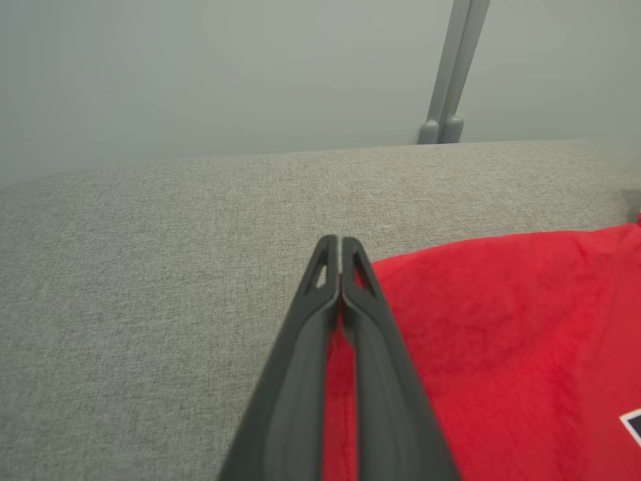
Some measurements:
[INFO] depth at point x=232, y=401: 5.8 in.
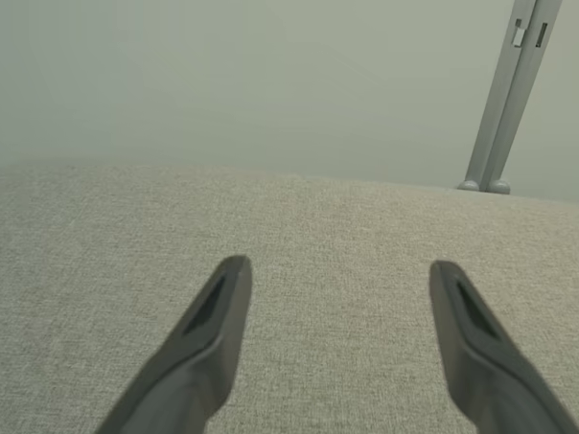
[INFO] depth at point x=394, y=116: 30.1 in.
